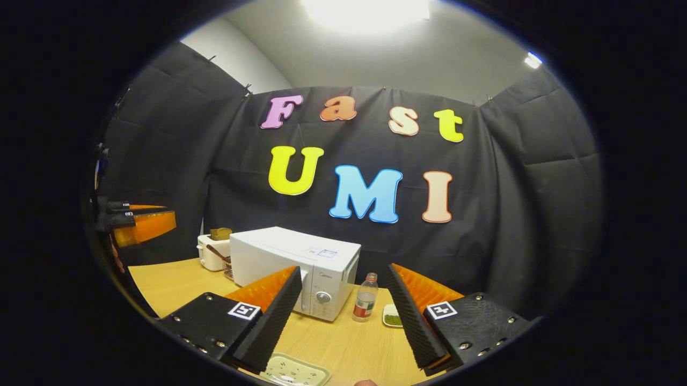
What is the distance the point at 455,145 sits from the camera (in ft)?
2.453

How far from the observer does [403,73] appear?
1534 mm

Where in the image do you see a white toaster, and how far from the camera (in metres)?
[209, 255], 0.522 metres

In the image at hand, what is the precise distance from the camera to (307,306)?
0.408 metres

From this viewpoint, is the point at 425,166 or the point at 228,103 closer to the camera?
the point at 425,166

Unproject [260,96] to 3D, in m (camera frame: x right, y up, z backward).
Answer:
(-0.693, 0.949, -1.093)

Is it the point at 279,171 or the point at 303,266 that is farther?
the point at 279,171

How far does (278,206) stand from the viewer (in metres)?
0.926

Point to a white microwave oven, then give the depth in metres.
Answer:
[300,257], 0.420 metres

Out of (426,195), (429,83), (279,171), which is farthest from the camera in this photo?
(429,83)

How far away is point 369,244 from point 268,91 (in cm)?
148.8

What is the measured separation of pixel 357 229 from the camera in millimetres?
823

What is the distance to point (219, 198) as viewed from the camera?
0.953 metres

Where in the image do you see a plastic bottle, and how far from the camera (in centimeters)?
(366,297), 41.9 centimeters

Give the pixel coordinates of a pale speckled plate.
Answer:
(295, 371)

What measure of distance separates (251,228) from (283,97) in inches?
42.02

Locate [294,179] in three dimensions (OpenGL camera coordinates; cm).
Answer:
(-26.9, 10.9, -92.9)

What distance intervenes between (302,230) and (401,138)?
0.762m

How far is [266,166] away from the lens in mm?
964

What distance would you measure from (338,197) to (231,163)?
2.723 ft

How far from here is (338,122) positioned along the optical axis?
3.024 ft
